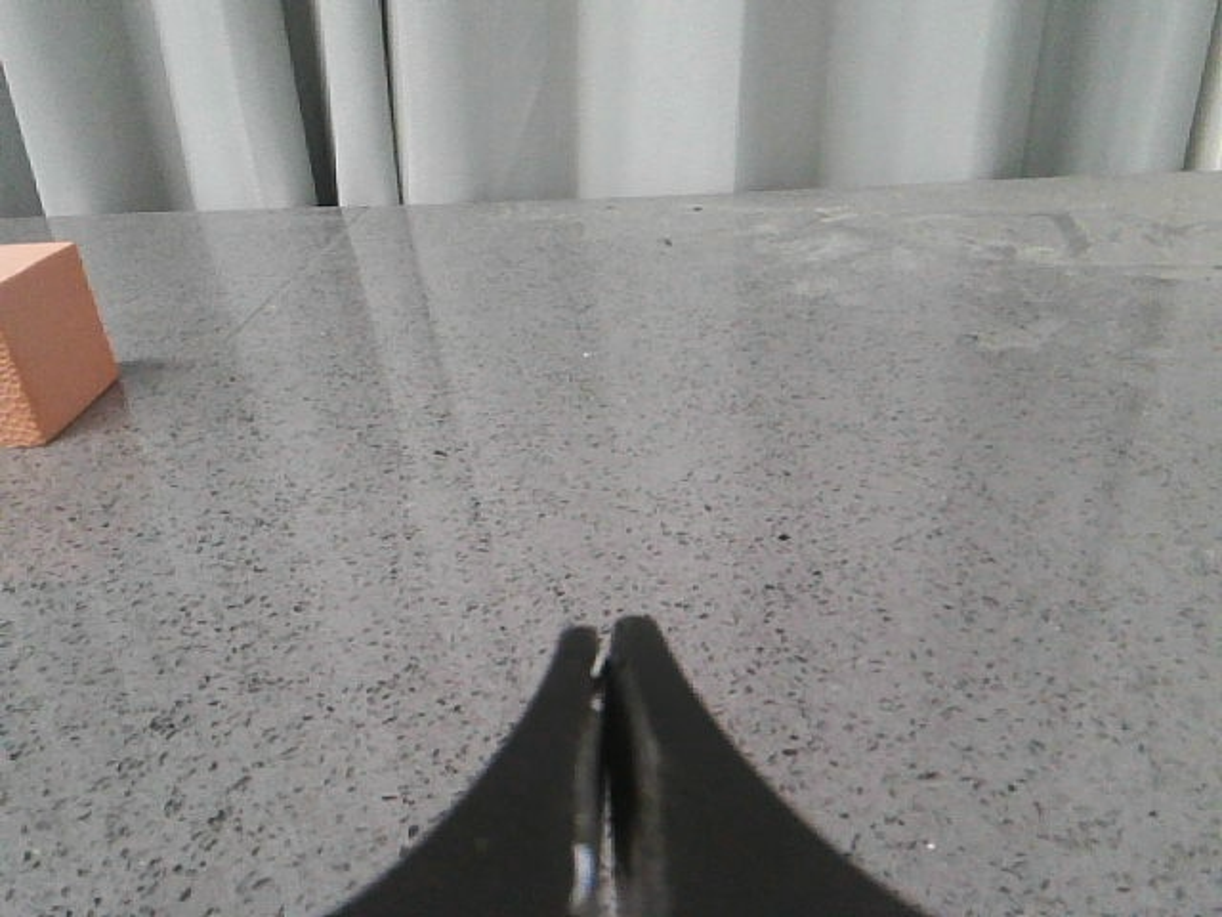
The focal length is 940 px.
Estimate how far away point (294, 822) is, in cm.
19.7
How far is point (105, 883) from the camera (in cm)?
18.6
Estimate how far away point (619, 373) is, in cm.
38.8
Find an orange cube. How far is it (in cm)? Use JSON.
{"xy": [58, 362], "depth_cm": 36.1}
